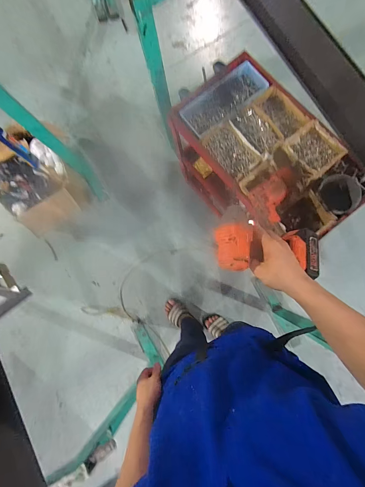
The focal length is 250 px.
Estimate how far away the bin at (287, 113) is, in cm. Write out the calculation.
Endpoints: (264, 92), (298, 130)
True span ≈ 17.8 cm
Span in the image = √((298 - 264)² + (130 - 92)²) = 51 px
Distance = focal length × true span / span in the image = 250 × 17.8 / 51 = 87.3 cm
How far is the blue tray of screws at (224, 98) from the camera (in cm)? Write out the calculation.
Endpoints: (187, 124), (258, 72)
True span ≈ 31.5 cm
Span in the image = √((258 - 187)² + (124 - 72)²) = 88 px
Distance = focal length × true span / span in the image = 250 × 31.5 / 88 = 89.5 cm
